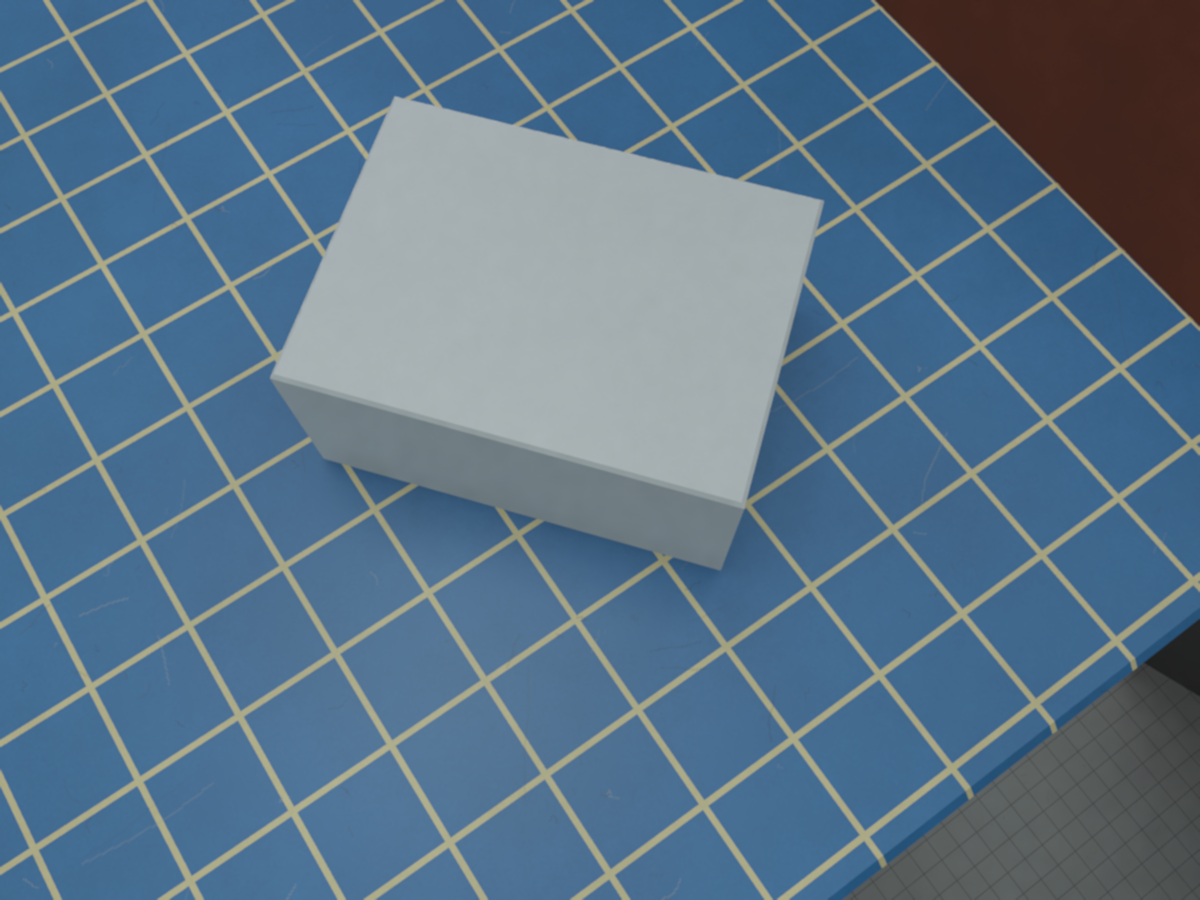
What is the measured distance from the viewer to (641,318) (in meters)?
0.21

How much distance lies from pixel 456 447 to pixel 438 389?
0.01 metres

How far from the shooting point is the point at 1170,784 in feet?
3.65

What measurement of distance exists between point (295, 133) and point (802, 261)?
14.4cm

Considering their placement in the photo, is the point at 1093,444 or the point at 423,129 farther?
the point at 1093,444

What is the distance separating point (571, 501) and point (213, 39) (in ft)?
0.56

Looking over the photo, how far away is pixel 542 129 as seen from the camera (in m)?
0.29

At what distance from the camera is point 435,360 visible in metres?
0.21

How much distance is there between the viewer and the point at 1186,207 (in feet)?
1.52

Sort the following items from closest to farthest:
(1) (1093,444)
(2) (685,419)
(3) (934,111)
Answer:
1. (2) (685,419)
2. (1) (1093,444)
3. (3) (934,111)

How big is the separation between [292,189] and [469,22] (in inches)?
2.70

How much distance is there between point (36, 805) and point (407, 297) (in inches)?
5.10

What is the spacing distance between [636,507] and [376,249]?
0.07 m

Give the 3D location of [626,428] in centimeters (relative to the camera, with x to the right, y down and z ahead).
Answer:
(0.5, -0.4, 20.6)

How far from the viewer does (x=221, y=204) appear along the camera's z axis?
0.28 m

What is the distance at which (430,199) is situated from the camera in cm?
22.5

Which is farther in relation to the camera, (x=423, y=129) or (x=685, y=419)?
(x=423, y=129)

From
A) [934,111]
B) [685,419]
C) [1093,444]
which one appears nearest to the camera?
[685,419]

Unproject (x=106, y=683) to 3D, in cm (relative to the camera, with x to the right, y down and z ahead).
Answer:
(-10.5, 5.0, 23.5)

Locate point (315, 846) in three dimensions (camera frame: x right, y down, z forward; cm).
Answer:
(-5.8, 8.0, 22.3)

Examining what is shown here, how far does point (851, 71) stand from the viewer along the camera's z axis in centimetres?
29.2

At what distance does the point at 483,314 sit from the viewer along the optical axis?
215 millimetres
